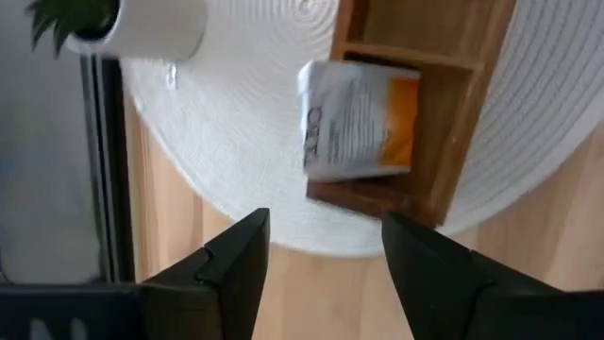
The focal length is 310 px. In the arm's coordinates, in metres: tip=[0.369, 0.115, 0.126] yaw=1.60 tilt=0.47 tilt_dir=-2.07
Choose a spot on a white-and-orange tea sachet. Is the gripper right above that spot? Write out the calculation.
White-and-orange tea sachet: pixel (360, 119)
Where the gripper would land: (367, 197)
Error right in the picture ≈ -0.006 m
Error up in the picture ≈ 0.041 m
Picture right, in the arm's axes = (cos(yaw), sin(yaw)) = (cos(1.60), sin(1.60)) = (-0.029, 1.000)
Picture up, in the arm's axes = (-sin(yaw), cos(yaw)) = (-1.000, -0.029)
Move = error right × picture right + error up × picture up = -0.006 × (-0.029, 1.000) + 0.041 × (-1.000, -0.029) = (-0.041, -0.007) m
Goal = tip + move = (0.369, 0.115) + (-0.041, -0.007) = (0.328, 0.108) m
Length of the move = √((-0.041)² + (-0.007)²) = 0.042 m
Lined up (within 0.02 m)? 0.042 ≥ 0.02, so no
